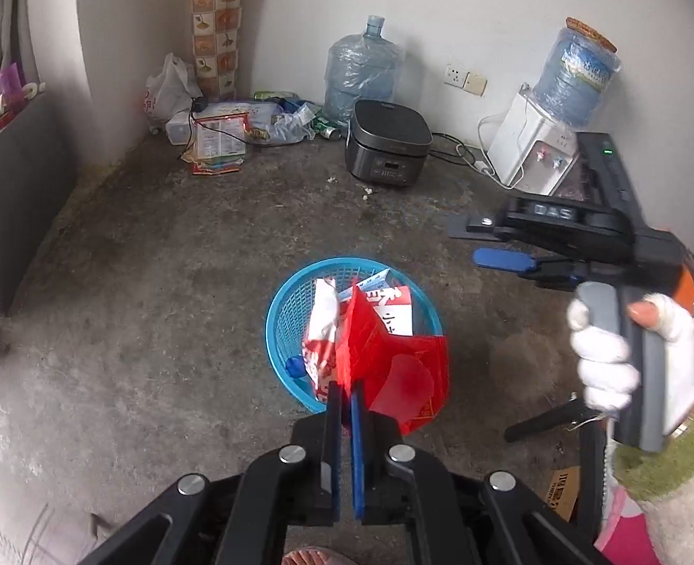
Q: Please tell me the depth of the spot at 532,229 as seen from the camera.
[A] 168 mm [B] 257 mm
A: A
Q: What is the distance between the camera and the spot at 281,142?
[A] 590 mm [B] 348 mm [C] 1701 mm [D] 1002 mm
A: D
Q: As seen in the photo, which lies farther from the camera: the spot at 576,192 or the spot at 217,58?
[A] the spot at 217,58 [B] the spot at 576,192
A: B
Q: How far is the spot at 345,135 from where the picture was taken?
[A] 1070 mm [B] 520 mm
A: A
